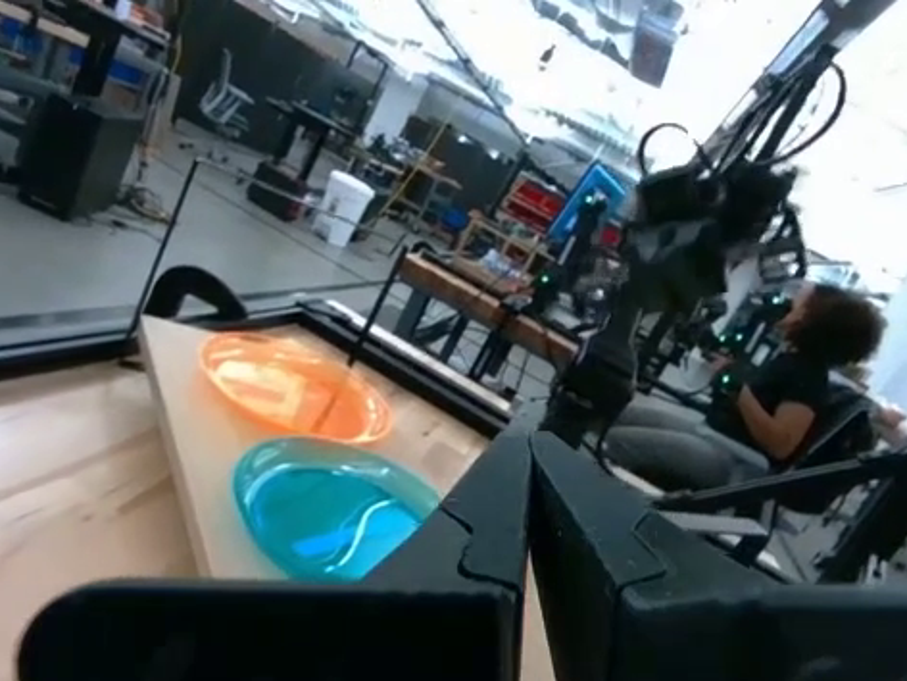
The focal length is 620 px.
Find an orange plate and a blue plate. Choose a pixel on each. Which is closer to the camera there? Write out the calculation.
Orange plate: pixel (300, 391), depth ≈ 51.6 cm
Blue plate: pixel (333, 506), depth ≈ 38.9 cm
Compare the depths: 38.9 < 51.6
Closer to the camera: blue plate
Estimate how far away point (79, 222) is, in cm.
319.3
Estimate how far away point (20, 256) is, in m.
2.550
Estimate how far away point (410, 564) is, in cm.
6.1
